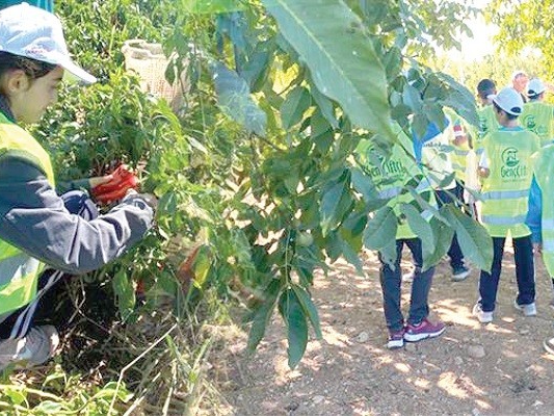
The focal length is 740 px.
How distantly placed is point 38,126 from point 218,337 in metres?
0.84

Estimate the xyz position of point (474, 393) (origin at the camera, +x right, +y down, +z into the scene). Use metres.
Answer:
(0.98, 0.92, 3.65)

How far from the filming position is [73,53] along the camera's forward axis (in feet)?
7.97

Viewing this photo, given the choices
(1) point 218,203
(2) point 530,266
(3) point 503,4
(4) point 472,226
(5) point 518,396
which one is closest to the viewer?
(4) point 472,226

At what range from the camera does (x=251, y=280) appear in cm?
206

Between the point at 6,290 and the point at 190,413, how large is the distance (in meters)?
0.64

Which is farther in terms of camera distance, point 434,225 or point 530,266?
point 530,266

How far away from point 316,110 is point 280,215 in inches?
21.4

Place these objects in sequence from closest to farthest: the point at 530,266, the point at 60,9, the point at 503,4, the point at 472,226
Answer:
the point at 472,226
the point at 60,9
the point at 530,266
the point at 503,4

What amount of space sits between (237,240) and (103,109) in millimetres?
538

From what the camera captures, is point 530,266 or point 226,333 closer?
point 226,333

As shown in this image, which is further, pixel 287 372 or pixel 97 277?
pixel 287 372

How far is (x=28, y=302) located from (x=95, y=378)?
0.48 m

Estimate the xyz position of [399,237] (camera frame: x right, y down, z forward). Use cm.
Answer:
(64, 15, 387)

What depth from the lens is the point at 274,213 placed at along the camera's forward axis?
2.11 meters

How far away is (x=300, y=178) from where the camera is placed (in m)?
2.00

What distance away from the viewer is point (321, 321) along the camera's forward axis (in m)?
4.44

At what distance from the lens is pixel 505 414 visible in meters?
3.48

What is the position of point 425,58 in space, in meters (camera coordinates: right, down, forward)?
(0.48, -0.48, 2.39)

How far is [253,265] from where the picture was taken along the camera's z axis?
2.00 metres

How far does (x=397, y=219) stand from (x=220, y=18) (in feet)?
1.80

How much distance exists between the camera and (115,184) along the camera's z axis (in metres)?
2.07

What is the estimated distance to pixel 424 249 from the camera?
4.52 feet
